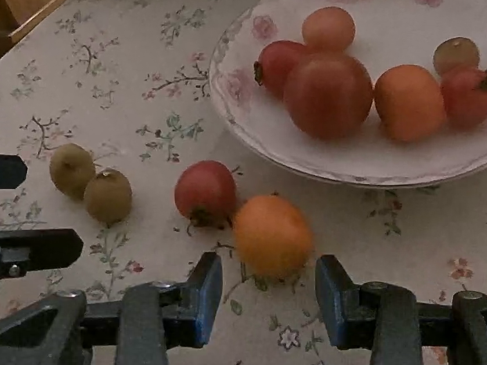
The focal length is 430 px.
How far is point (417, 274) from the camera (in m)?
0.167
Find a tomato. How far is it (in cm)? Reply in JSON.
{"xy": [467, 89], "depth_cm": 18.1}
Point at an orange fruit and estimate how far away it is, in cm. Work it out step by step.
Location: (274, 241)
Endpoints: (241, 208), (302, 266)
Size in the image = √((302 - 241)² + (266 - 208)²) = 84 px
Physical size ≈ 3.4 cm
Depth = focal length · physical size / size in the image = 430 · 3.4 / 84 = 17.4 cm
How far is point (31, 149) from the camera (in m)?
0.267
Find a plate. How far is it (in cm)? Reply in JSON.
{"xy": [406, 11], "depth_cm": 26.1}
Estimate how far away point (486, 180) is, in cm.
18.6
